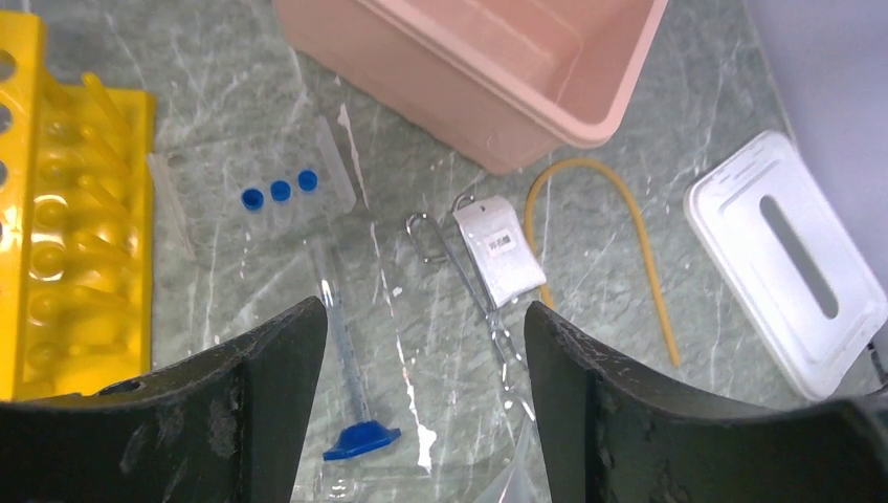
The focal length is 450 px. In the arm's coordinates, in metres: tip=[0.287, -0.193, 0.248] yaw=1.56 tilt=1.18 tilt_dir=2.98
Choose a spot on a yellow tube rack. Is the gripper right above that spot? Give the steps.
Yellow tube rack: pixel (63, 220)
Spot straight below the gripper: (336, 346)
Error right in the image ≈ -0.194 m
Error up in the image ≈ 0.078 m
Image right, in the arm's axes = (cos(yaw), sin(yaw)) = (cos(1.56), sin(1.56)) = (0.011, 1.000)
Image up, in the arm's axes = (-sin(yaw), cos(yaw)) = (-1.000, 0.011)
Move = error right × image right + error up × image up = -0.194 × (0.011, 1.000) + 0.078 × (-1.000, 0.011) = (-0.080, -0.193) m
New position = tip + move = (0.287, -0.193) + (-0.080, -0.193) = (0.207, -0.386) m
Length of the move = √((-0.080)² + (-0.193)²) = 0.209 m
Lined up (within 0.02 m)? 0.209 ≥ 0.02, so no
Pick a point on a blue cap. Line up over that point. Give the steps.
Blue cap: pixel (306, 178)
Spot straight below the gripper: (336, 346)
Error right in the image ≈ -0.037 m
Error up in the image ≈ 0.104 m
Image right, in the arm's axes = (cos(yaw), sin(yaw)) = (cos(1.56), sin(1.56)) = (0.011, 1.000)
Image up, in the arm's axes = (-sin(yaw), cos(yaw)) = (-1.000, 0.011)
Move = error right × image right + error up × image up = -0.037 × (0.011, 1.000) + 0.104 × (-1.000, 0.011) = (-0.104, -0.036) m
New position = tip + move = (0.287, -0.193) + (-0.104, -0.036) = (0.183, -0.229) m
Length of the move = √((-0.104)² + (-0.036)²) = 0.110 m
Lined up before moving (within 0.02 m)? 0.110 ≥ 0.02, so no
